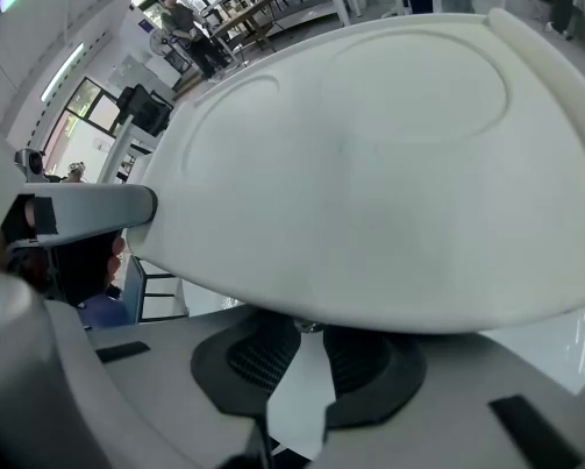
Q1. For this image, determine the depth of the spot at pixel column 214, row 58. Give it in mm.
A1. It's 2001 millimetres away.

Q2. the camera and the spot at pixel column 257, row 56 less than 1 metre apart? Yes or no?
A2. no

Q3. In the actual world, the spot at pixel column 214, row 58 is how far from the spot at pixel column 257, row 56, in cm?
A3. Around 98.9 centimetres, point to point.

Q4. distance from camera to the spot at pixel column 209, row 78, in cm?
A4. Roughly 232.8 centimetres from the viewpoint.

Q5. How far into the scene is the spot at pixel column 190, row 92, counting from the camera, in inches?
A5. Close to 107.9 inches.

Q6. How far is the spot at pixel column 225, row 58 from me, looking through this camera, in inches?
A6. It's roughly 82.8 inches from the lens.

